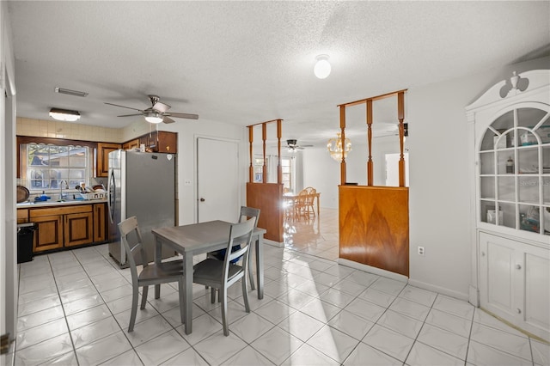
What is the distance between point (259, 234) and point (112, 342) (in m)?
1.50

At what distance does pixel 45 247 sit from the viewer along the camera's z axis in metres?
4.09

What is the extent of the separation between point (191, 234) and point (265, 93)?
195 cm

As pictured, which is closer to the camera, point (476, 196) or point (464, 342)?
point (464, 342)

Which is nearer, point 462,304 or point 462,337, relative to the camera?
point 462,337

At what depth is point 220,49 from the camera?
81.2 inches

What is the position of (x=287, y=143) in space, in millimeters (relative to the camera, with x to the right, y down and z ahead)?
(370, -1186, 7309)

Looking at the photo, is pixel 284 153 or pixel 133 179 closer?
pixel 133 179

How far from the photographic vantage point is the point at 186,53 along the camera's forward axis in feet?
7.00

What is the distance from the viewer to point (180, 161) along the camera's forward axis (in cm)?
429

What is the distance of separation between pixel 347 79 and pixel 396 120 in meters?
2.60

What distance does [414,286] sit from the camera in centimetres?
294

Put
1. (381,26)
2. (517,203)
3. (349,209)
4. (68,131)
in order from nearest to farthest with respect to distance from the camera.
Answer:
(381,26), (517,203), (349,209), (68,131)

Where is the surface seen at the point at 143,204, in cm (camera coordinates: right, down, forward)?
(-197, 31, 368)

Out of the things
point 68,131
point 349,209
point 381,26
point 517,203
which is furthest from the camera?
point 68,131

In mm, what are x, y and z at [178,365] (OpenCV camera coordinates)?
(-679, 1283, 1730)

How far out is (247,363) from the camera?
1.74m

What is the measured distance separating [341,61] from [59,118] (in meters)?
4.26

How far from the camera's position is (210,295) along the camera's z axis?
8.69 feet

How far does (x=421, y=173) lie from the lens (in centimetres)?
290

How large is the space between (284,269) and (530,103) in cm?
309

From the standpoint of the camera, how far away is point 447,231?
8.93 feet

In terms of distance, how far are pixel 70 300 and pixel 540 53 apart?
5115mm
